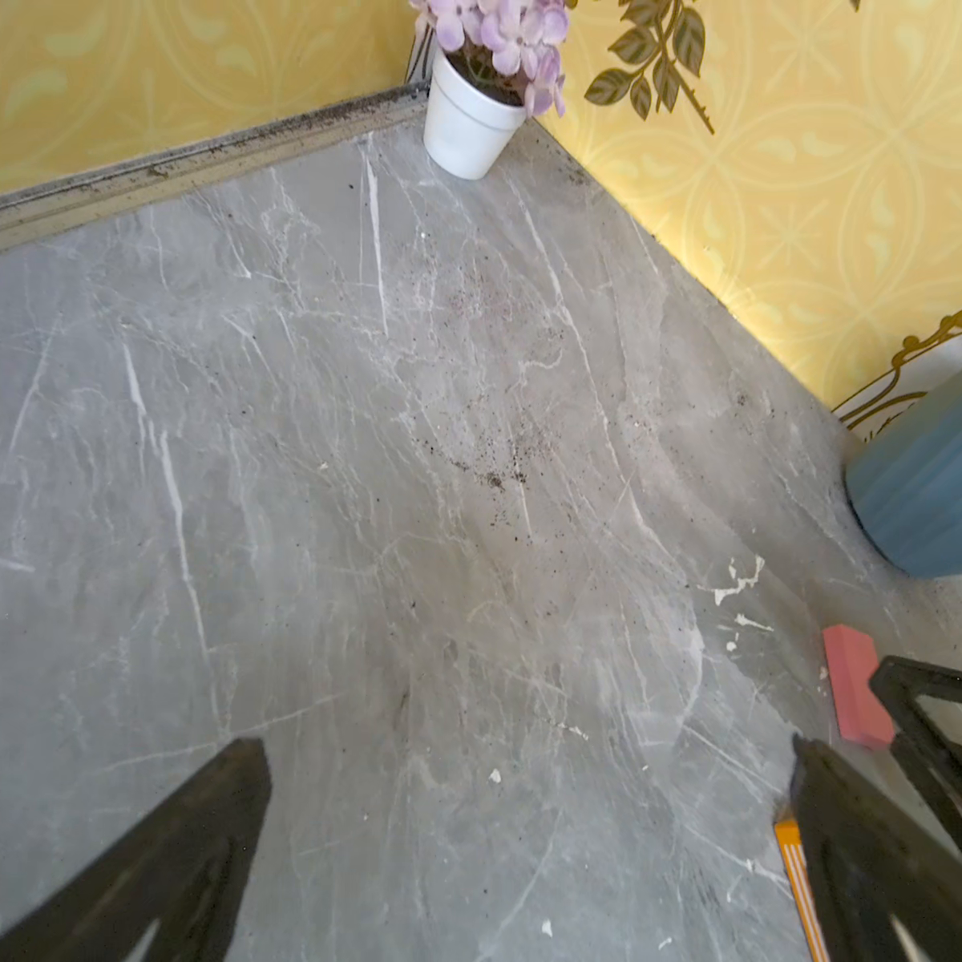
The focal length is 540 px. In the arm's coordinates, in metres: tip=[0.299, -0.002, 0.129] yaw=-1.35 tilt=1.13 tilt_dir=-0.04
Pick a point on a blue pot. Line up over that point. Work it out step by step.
Blue pot: at (960, 499)
Where the gripper would land: (350, 809)
Gap right in the picture ≈ 0.353 m
Gap up in the picture ≈ 0.171 m
Picture right, in the arm's axes = (cos(yaw), sin(yaw)) = (cos(-1.35), sin(-1.35)) = (0.219, -0.976)
Picture up, in the arm's axes = (-sin(yaw), cos(yaw)) = (0.976, 0.219)
Move = gap right × picture right + gap up × picture up = 0.353 × (0.219, -0.976) + 0.171 × (0.976, 0.219) = (0.244, -0.307) m
Target = tip + move = (0.299, -0.002) + (0.244, -0.307) = (0.543, -0.309) m
Length of the move = √(0.244² + (-0.307)²) = 0.392 m
Lined up to begin with (within 0.02 m)? 0.392 ≥ 0.02, so no
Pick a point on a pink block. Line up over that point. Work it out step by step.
Pink block: at (864, 723)
Where the gripper would land: (350, 809)
Gap right in the picture ≈ 0.281 m
Gap up in the picture ≈ 0.046 m
Picture right, in the arm's axes = (cos(yaw), sin(yaw)) = (cos(-1.35), sin(-1.35)) = (0.219, -0.976)
Picture up, in the arm's axes = (-sin(yaw), cos(yaw)) = (0.976, 0.219)
Move = gap right × picture right + gap up × picture up = 0.281 × (0.219, -0.976) + 0.046 × (0.976, 0.219) = (0.106, -0.264) m
Target = tip + move = (0.299, -0.002) + (0.106, -0.264) = (0.405, -0.266) m
Length of the move = √(0.106² + (-0.264)²) = 0.284 m
Lined up to begin with (within 0.02 m)? 0.284 ≥ 0.02, so no
